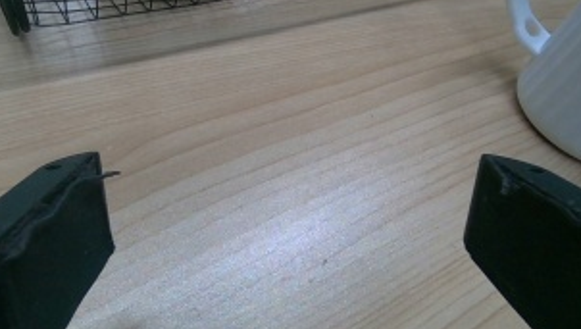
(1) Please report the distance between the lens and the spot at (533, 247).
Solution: 81 millimeters
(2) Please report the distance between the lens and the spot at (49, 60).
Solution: 179 millimeters
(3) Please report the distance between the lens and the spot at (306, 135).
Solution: 190 millimeters
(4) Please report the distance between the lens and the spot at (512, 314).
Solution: 161 millimeters
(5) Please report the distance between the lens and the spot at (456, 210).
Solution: 186 millimeters
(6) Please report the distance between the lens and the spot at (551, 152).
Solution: 227 millimeters
